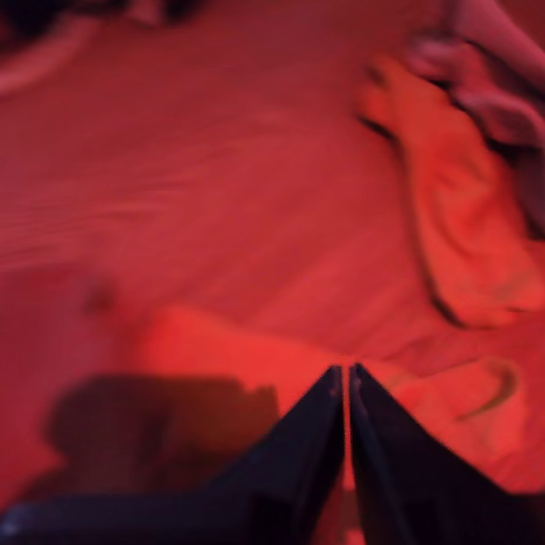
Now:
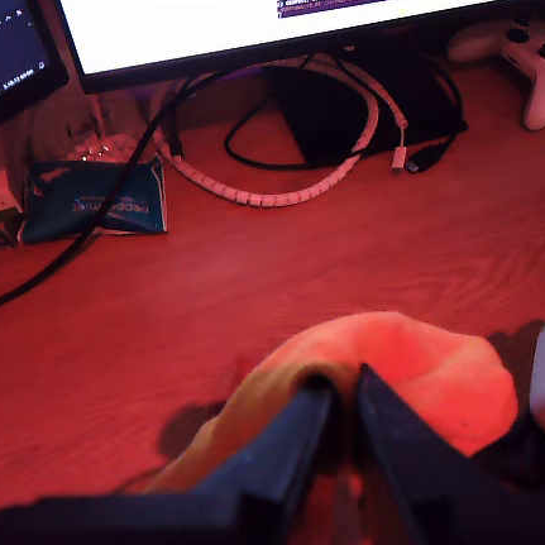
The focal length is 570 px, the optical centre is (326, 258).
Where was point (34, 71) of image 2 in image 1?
out of view
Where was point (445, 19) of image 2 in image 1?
out of view
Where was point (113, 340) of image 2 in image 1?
out of view
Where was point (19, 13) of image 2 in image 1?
out of view
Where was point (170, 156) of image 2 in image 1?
out of view
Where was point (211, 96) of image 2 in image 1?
out of view
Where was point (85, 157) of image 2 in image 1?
out of view
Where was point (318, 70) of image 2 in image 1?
out of view
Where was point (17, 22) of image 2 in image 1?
out of view
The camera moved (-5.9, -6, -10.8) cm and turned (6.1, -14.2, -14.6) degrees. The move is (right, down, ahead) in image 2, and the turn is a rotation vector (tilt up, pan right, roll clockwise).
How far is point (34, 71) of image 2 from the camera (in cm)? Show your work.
In image 1: out of view, so can't triangulate
Depth ≈ 40.7 cm
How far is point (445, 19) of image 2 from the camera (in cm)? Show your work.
In image 1: out of view, so can't triangulate
Depth ≈ 53.1 cm
